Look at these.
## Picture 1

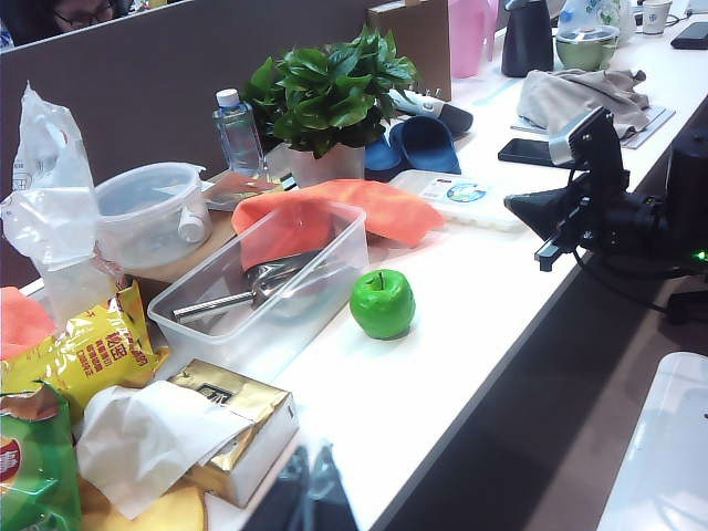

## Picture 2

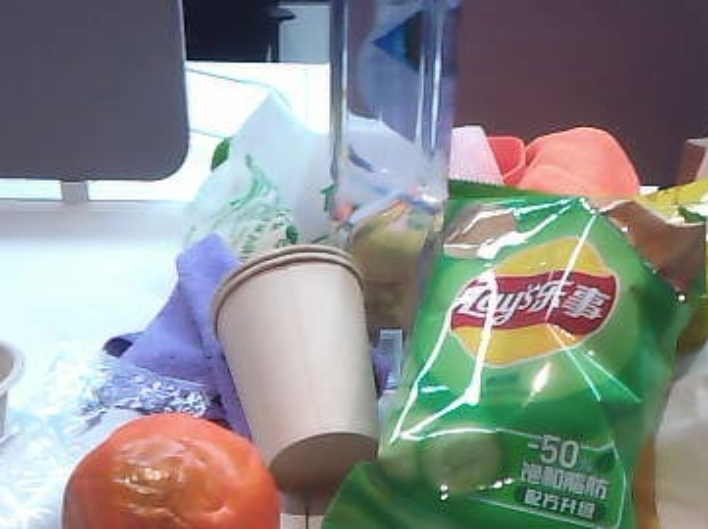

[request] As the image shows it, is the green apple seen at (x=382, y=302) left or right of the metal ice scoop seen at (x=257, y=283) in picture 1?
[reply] right
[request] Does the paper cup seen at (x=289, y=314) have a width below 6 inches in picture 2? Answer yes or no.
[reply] yes
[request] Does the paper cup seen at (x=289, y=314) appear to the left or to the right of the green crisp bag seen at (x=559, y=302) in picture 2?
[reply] left
